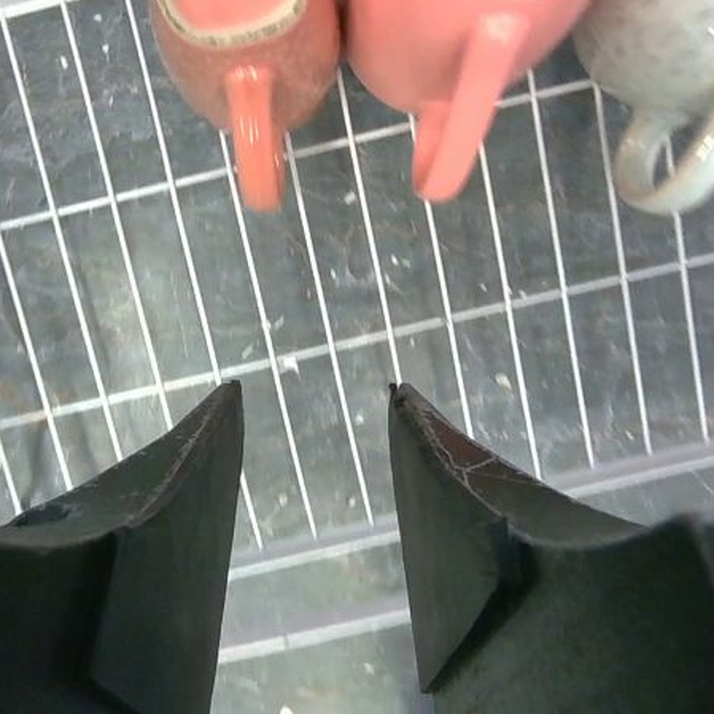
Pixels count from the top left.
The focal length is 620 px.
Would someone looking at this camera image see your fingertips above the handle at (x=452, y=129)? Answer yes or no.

No.

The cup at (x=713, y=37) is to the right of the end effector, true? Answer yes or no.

Yes.

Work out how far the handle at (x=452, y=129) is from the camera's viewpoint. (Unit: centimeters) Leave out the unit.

19.2

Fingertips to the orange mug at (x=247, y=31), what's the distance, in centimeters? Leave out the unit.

10.4

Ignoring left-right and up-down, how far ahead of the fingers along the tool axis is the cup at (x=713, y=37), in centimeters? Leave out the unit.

11.4

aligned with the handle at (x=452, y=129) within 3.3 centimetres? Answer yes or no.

No.

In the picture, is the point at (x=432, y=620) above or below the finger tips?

Below.

